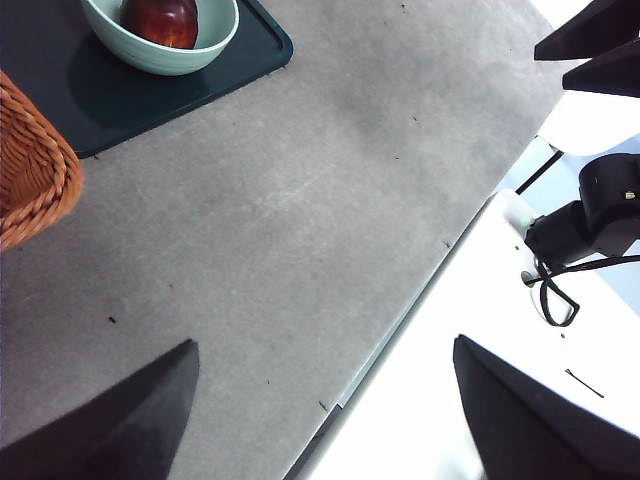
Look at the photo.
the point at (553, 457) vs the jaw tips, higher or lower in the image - lower
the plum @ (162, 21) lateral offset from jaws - 0.13 meters to the left
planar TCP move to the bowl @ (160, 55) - 0.12 meters to the left; 0.08 meters up
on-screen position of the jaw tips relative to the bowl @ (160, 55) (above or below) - below
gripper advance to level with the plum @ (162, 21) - 0.28 meters
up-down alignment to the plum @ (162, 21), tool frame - 0.11 meters up
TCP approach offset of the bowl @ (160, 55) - 0.26 meters
